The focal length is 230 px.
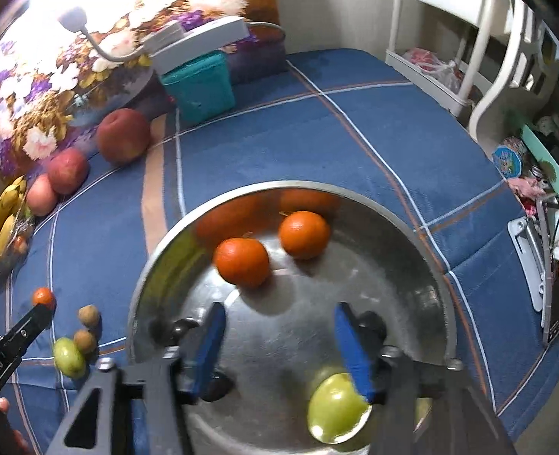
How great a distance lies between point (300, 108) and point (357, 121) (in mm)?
73

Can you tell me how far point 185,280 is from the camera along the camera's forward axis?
0.573 ft

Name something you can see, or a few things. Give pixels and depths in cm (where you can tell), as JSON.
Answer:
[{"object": "metal bowl", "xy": [437, 287], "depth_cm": 13.0}, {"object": "white shelf rack", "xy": [466, 48]}]

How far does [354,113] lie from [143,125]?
0.27 m

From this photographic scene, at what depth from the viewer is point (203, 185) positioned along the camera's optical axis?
0.719 feet

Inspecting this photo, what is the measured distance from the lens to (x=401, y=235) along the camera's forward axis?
0.15 meters

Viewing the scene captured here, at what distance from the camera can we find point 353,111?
10.33 inches

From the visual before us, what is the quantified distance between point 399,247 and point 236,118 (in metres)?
0.24

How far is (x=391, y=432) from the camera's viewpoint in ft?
0.11

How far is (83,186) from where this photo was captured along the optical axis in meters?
0.26

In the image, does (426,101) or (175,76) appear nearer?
(175,76)

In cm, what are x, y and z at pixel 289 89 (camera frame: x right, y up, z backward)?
(1.5, 20.0, -29.5)

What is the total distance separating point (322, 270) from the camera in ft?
0.58

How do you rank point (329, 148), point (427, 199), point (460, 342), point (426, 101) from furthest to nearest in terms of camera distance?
point (426, 101) > point (329, 148) > point (427, 199) > point (460, 342)

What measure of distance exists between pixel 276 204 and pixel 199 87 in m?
0.19

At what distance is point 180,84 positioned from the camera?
21.8cm

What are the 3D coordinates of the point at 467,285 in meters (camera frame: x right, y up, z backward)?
(0.171, -0.047, -0.155)

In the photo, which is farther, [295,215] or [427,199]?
[427,199]
